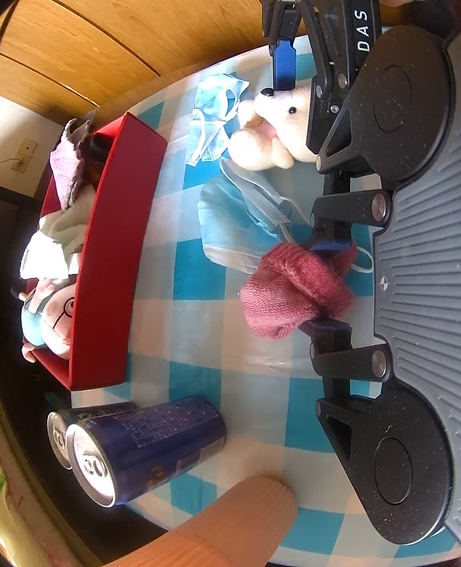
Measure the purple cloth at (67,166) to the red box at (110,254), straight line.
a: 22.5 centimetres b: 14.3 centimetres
b
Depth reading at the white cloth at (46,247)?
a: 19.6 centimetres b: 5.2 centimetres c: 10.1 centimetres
a
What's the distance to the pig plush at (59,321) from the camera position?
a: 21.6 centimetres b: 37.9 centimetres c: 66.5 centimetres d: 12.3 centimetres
a
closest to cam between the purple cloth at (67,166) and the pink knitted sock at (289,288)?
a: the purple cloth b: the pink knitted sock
b
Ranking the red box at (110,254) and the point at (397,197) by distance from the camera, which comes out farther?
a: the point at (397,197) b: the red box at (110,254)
b
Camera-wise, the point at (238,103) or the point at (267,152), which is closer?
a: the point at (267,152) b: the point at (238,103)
a
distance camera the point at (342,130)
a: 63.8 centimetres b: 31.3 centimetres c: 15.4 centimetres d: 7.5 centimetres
d
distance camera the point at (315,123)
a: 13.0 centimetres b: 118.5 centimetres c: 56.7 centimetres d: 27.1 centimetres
a
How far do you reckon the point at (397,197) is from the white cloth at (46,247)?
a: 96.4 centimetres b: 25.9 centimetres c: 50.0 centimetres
b
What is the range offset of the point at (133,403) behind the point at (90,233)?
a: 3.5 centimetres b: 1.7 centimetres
a
